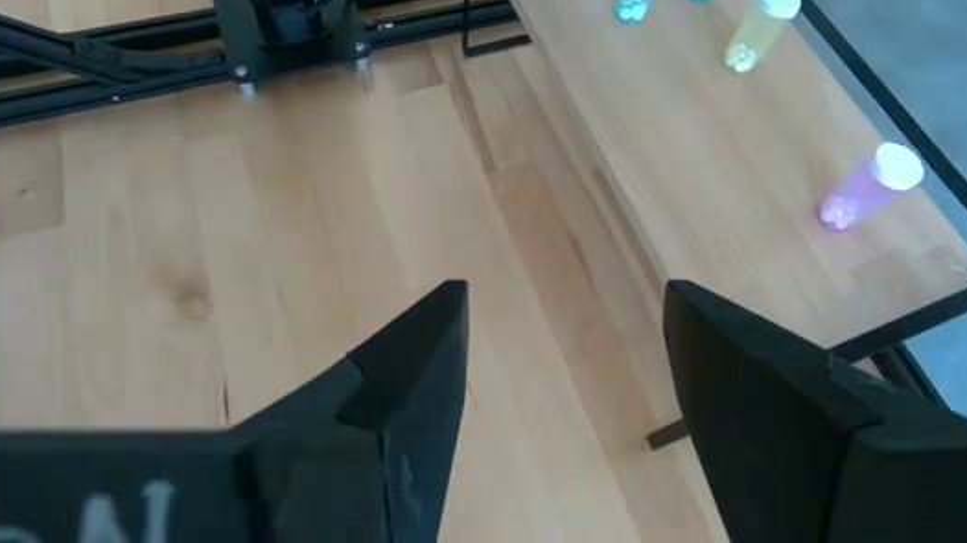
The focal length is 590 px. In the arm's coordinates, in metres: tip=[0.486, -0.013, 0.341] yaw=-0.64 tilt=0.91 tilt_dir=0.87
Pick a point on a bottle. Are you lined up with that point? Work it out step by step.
Bottle: at (780, 0)
Going straight down, the gripper lands at: (480, 491)
Offset right in the image ≈ 0.170 m
Offset up in the image ≈ 0.259 m
Image right, in the arm's axes = (cos(yaw), sin(yaw)) = (cos(-0.64), sin(-0.64)) = (0.802, -0.597)
Image up, in the arm's axes = (-sin(yaw), cos(yaw)) = (0.597, 0.802)
Move = offset right × image right + offset up × image up = 0.170 × (0.802, -0.597) + 0.259 × (0.597, 0.802) = (0.291, 0.106) m
Target = tip + move = (0.486, -0.013) + (0.291, 0.106) = (0.777, 0.093) m
Distance to move = √(0.291² + 0.106²) = 0.310 m
Lined up (within 0.02 m)? 0.310 ≥ 0.02, so no
